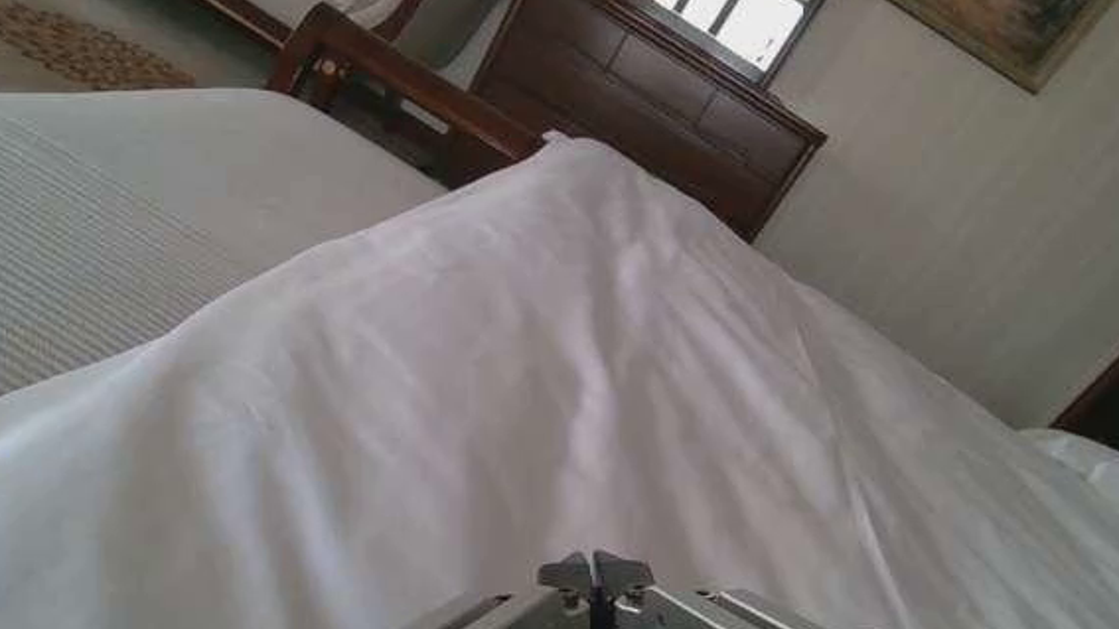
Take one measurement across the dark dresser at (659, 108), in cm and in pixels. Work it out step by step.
Actual span ≈ 113.9 cm
Endpoints: (504, 25), (793, 180)
Span in pixels = √((793 − 504)² + (180 − 25)²) = 328 px
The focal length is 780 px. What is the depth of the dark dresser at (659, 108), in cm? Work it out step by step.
Depth = focal length × actual span ÷ span in pixels = 780 × 113.9 ÷ 328 = 270.9 cm
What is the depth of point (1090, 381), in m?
3.215
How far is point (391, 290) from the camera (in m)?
0.461
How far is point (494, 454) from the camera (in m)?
0.348
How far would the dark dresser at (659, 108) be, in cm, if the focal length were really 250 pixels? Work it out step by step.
Depth = focal length × actual span ÷ span in pixels = 250 × 113.9 ÷ 328 = 86.8 cm
